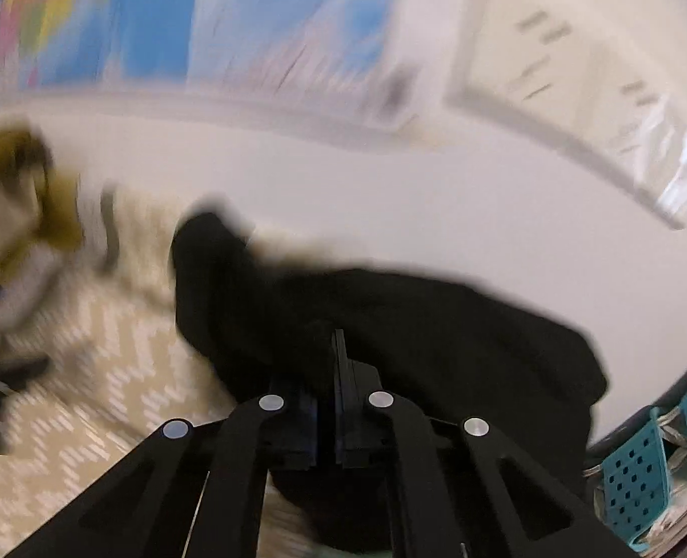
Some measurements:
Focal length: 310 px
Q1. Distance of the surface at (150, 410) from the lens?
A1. 0.151 metres

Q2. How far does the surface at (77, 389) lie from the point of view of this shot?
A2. 0.138 metres

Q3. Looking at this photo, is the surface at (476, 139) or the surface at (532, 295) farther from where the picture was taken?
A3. the surface at (532, 295)

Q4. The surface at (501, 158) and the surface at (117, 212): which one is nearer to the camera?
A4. the surface at (501, 158)

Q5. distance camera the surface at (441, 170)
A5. 0.198 metres

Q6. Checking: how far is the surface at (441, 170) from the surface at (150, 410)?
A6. 0.247 metres

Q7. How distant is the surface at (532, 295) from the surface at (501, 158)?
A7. 0.114 metres

